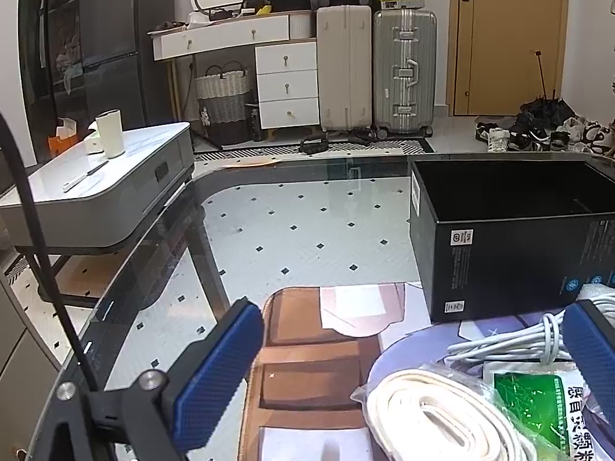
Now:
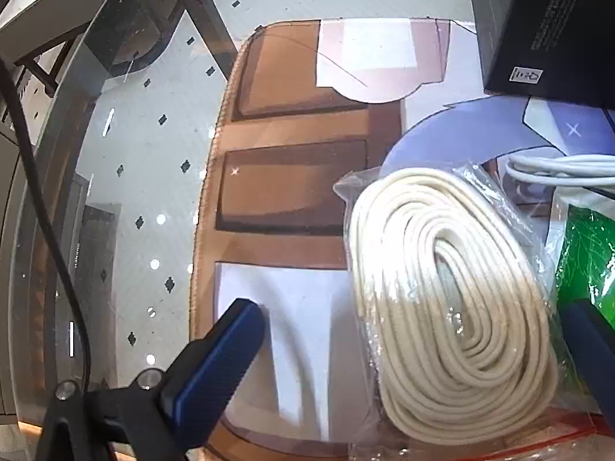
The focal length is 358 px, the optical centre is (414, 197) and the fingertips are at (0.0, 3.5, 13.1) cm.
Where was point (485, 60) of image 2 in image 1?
[429, 302]
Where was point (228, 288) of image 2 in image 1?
[272, 443]
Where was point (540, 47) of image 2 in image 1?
[457, 286]
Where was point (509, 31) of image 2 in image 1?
[435, 282]
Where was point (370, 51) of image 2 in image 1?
[355, 306]
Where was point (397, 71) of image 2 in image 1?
[373, 317]
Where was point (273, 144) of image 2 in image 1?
[297, 361]
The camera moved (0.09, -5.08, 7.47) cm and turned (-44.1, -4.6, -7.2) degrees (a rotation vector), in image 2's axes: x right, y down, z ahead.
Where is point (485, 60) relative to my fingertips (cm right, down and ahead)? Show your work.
In image 1: (429, 302)
Lens distortion: too large to triangulate
Depth ≈ 14.1 cm
Right of the camera ≈ 3.0 cm
Down from the camera ≈ -5.8 cm
Offset = (right, down, depth) − fingertips = (3.0, -5.8, 14.1) − (0.0, 3.5, 13.1) = (3.0, -9.3, 1.0) cm
Would closing now pinch that exact spot? no
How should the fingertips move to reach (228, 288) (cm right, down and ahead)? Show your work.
In image 1: (272, 443)
Lens distortion: too large to triangulate
Depth ≈ 11.4 cm
Right of the camera ≈ -6.7 cm
Down from the camera ≈ 3.3 cm
Offset = (right, down, depth) − fingertips = (-6.7, 3.3, 11.4) − (0.0, 3.5, 13.1) = (-6.7, -0.2, -1.7) cm
Would closing now pinch that exact spot? no
